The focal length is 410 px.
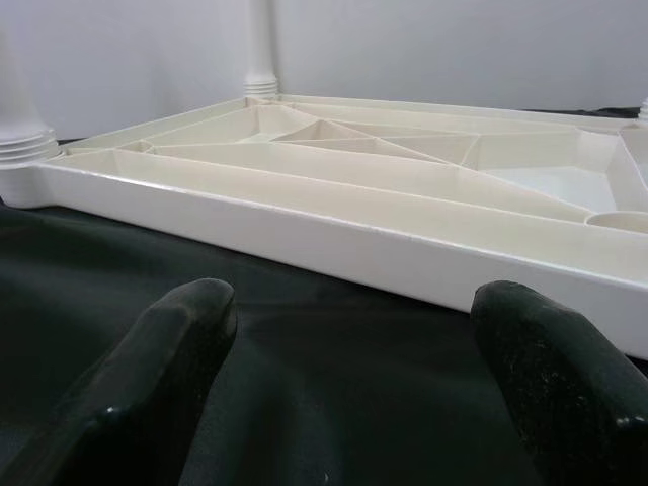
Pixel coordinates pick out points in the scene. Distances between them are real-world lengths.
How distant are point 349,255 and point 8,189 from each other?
0.954ft

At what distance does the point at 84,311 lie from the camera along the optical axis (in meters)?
0.220

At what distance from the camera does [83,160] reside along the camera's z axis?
35.4cm

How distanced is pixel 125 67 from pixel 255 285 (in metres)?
0.482

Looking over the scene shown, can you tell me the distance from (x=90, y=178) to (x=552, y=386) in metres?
0.329

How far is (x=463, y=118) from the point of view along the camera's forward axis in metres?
0.463

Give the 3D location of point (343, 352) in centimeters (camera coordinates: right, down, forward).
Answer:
(0.8, 5.1, 18.9)

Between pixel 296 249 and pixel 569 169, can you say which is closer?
pixel 296 249

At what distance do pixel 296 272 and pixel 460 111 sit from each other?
335mm

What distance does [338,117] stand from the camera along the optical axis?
1.708 feet

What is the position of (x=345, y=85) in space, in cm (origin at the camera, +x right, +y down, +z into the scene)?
(2.9, -23.8, 62.4)

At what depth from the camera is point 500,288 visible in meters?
0.091

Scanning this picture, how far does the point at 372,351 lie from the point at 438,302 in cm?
5.5

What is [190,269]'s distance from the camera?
0.258m

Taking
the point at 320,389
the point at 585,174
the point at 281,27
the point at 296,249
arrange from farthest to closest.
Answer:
the point at 281,27, the point at 585,174, the point at 296,249, the point at 320,389

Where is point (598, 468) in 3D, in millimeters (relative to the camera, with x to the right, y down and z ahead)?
(40, 33, 60)

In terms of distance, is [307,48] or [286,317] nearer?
[286,317]

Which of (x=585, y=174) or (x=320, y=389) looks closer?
(x=320, y=389)

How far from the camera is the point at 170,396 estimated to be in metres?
0.064

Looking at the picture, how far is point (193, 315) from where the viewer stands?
3.00 inches

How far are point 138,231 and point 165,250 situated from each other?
38 millimetres

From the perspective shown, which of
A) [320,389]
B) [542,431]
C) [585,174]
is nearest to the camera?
[542,431]

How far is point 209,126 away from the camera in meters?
0.483
